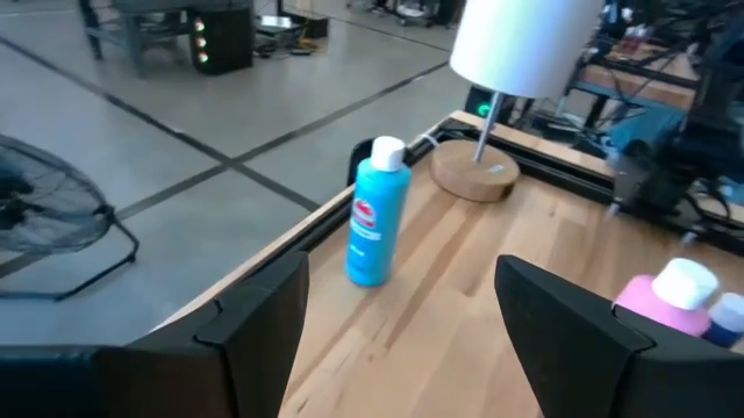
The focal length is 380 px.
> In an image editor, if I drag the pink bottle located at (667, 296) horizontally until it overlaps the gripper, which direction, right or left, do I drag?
Left.
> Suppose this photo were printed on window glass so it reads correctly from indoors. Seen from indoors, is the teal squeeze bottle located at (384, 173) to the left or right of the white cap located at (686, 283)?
Left.
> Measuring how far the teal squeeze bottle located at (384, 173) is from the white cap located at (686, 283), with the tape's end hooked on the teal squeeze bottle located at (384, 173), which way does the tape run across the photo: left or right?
Right.
